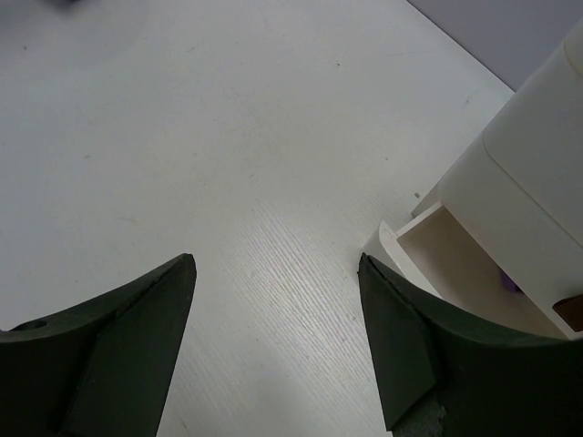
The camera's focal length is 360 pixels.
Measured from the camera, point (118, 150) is 0.406 meters away.
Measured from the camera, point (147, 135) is 0.416 meters away.
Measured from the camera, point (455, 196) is 0.295 meters away.
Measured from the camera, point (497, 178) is 0.247 meters away.
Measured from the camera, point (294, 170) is 0.407 meters away.
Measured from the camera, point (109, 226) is 0.371 meters away.
